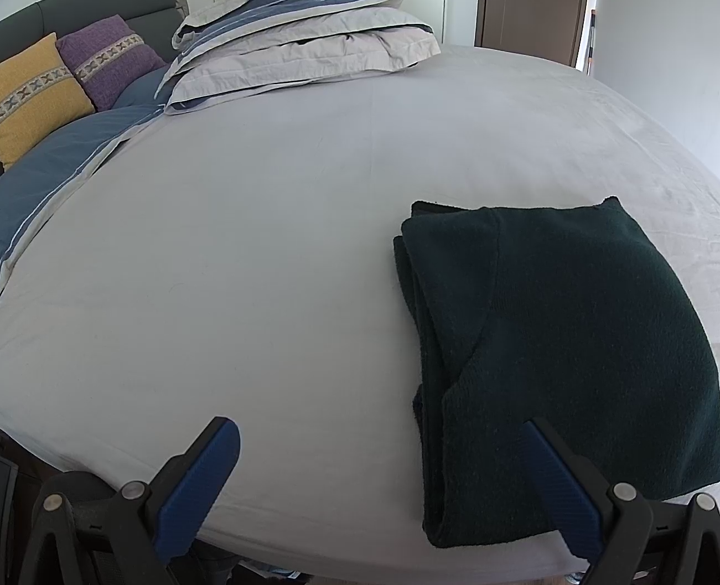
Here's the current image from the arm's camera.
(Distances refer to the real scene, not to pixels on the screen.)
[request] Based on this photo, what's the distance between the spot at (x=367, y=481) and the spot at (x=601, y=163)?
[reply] 57.1 cm
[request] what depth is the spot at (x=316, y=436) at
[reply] 20.3 cm
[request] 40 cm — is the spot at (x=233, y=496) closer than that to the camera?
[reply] yep
